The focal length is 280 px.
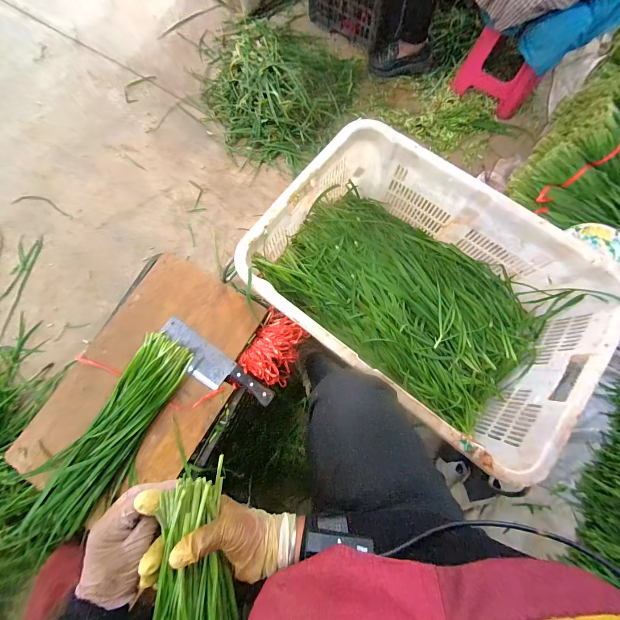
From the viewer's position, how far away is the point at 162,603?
27.8 centimetres

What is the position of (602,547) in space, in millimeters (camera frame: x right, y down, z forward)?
(712, 577, 672)

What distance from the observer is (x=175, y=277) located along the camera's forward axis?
0.62 meters

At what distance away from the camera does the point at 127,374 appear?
519 mm

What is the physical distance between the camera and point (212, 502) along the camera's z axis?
1.026ft

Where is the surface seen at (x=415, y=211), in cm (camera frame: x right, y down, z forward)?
(28.2, -26.4, 74.2)

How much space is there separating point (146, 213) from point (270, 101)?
0.58 meters

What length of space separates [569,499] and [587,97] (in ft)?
3.98

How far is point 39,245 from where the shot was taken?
0.91 m

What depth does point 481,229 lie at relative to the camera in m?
0.64

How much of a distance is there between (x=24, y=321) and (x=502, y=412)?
1.32 m

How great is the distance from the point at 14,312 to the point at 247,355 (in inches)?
32.75

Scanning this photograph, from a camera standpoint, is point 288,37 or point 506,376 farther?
point 288,37

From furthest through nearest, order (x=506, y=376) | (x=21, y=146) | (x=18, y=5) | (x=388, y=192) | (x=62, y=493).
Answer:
(x=18, y=5), (x=21, y=146), (x=388, y=192), (x=506, y=376), (x=62, y=493)

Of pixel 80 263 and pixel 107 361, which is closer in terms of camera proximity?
pixel 107 361

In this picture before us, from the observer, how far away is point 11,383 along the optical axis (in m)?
0.78

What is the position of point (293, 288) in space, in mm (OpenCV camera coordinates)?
(-37, -47, 619)

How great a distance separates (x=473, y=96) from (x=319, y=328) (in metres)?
1.16

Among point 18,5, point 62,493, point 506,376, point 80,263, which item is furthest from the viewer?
point 18,5

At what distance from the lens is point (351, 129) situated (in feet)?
1.97

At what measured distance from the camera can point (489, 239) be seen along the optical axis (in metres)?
0.66

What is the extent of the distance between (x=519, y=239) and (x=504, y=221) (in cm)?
5.6

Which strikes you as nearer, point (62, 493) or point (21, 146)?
point (62, 493)
